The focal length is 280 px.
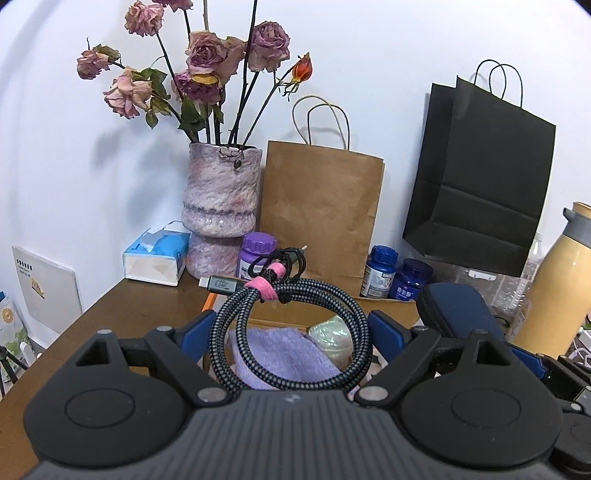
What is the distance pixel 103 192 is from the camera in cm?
55.0

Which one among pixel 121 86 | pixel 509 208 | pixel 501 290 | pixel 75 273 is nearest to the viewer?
pixel 121 86

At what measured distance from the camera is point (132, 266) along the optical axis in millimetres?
416

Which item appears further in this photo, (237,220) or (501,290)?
(501,290)

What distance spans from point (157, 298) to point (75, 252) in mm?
472

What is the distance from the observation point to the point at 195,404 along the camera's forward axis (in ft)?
0.181

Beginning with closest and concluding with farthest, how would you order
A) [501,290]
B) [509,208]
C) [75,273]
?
[509,208] → [501,290] → [75,273]

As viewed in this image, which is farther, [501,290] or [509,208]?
[501,290]

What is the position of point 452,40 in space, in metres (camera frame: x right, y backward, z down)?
(0.331, -0.382, -0.429)

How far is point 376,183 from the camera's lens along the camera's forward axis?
45.4cm

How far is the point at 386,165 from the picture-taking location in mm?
498

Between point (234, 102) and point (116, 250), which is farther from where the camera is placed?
point (116, 250)

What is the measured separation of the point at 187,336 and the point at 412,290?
1.559 ft

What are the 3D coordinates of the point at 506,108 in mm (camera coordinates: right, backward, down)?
(388, -342, -252)

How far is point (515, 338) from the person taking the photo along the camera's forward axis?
354 mm

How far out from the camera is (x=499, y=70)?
0.385 metres

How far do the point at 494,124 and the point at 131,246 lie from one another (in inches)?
26.81

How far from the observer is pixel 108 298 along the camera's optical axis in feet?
1.186

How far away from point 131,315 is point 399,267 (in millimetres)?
509

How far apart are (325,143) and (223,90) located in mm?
232

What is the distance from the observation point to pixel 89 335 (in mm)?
280

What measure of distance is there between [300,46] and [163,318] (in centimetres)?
52.9

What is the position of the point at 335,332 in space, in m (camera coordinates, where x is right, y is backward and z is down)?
(0.050, -0.318, 0.103)
